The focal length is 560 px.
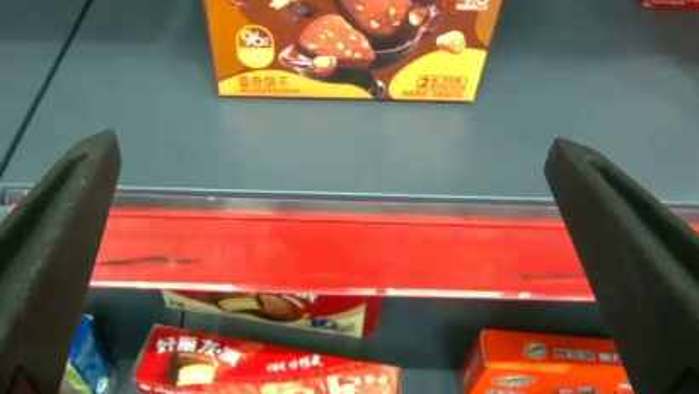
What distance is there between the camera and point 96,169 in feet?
0.33

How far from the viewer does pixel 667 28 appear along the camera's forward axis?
360 mm

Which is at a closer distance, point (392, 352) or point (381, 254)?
point (381, 254)

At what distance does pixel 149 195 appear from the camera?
25.2 centimetres

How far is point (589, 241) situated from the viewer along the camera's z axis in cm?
11.0

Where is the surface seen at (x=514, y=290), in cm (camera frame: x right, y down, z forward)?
(7.6, 4.3, 27.1)

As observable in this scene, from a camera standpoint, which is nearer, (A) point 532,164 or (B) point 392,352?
(A) point 532,164

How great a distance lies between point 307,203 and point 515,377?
41.1cm

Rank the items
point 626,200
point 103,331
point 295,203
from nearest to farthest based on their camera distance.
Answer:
point 626,200 → point 295,203 → point 103,331

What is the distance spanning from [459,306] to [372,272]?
44.9cm

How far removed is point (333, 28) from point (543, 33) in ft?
0.51

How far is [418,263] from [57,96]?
8.45 inches

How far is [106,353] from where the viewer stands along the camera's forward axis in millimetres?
600

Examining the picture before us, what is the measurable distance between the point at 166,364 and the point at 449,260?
1.197ft

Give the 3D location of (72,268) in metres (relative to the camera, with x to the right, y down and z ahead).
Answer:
(-0.047, 0.012, 0.092)

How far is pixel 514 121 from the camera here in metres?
0.30

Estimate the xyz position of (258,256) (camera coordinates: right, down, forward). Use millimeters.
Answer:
(-43, 28, 261)

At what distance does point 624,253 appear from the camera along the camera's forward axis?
0.10 meters

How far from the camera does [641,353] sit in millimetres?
95

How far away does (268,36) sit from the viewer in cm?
26.6

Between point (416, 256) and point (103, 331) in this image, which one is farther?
point (103, 331)

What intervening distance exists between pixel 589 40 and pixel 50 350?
0.35m

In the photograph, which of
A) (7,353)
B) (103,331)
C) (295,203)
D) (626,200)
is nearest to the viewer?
(7,353)
